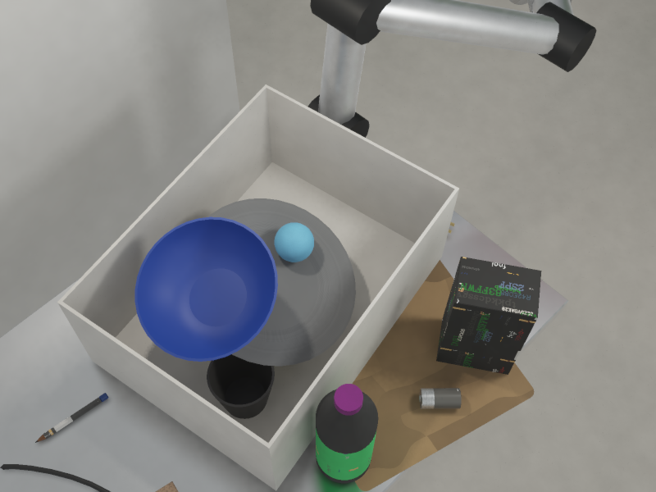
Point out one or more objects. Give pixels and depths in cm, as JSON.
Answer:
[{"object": "pencil", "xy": [73, 416], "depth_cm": 104.2}, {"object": "box", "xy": [489, 315], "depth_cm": 95.7}]

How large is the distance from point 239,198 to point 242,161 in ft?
0.247

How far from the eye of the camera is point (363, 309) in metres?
1.130

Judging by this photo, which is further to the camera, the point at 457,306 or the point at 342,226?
the point at 342,226

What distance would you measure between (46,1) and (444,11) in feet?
1.712

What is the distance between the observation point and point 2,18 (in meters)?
1.058

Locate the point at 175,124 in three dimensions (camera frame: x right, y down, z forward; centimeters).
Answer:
(-27.1, -21.7, 147.1)

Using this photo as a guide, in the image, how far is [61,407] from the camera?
3.466 feet

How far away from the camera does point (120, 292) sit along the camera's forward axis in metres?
1.054

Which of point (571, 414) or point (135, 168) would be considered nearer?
point (135, 168)

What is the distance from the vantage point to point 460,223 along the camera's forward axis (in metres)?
1.207

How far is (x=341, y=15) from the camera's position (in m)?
0.978

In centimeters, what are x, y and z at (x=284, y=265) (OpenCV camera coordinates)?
(-5.7, 2.5, 107.5)

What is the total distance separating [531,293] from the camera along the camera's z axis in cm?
95.4

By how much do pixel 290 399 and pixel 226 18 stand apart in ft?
2.216

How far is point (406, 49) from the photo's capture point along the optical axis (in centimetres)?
243.7

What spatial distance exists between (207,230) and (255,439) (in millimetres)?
260

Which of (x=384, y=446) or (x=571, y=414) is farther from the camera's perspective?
(x=571, y=414)
